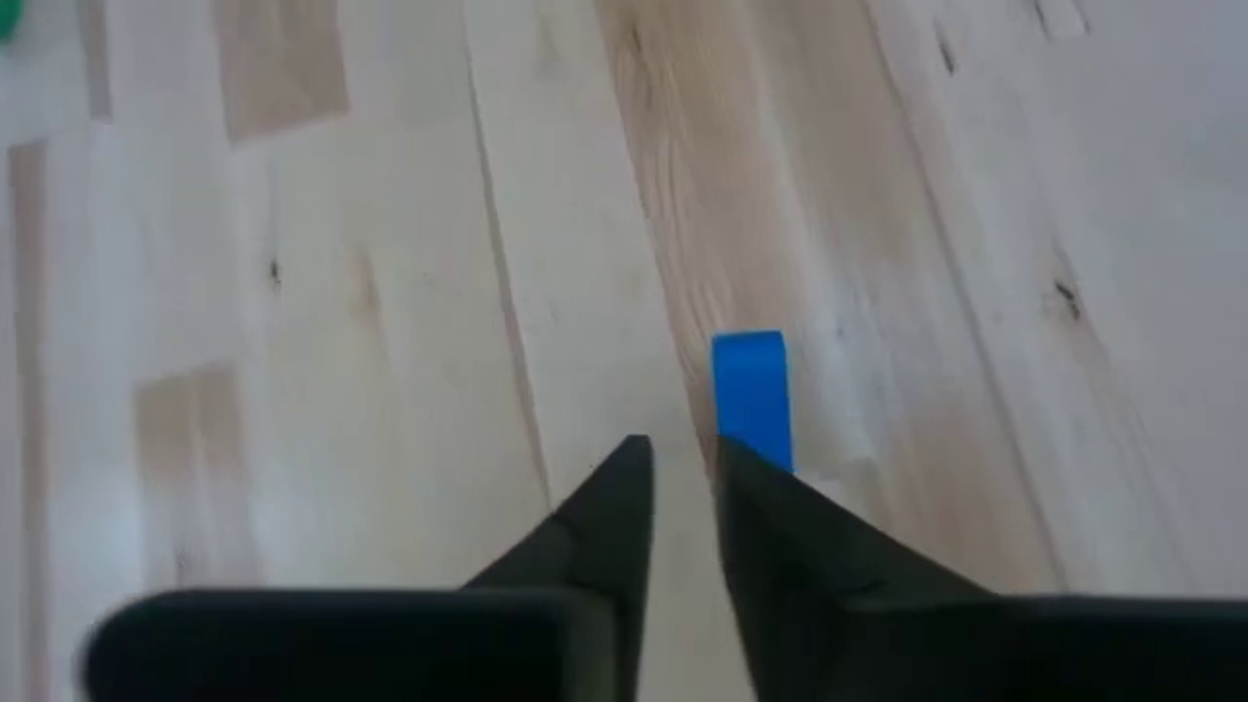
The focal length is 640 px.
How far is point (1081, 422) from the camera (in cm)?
15.7
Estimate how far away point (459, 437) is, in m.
0.185
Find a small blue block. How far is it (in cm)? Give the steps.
Location: (753, 396)
Edge pixels: (713, 404), (789, 399)
Size in pixels = sqrt((789 - 713)^2 + (404 - 399)^2) = 76 px
Actual size: about 1.8 cm
Depth = focal length * actual size / size in pixels = 640 * 1.8 / 76 = 15.2 cm
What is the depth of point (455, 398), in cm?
18.7
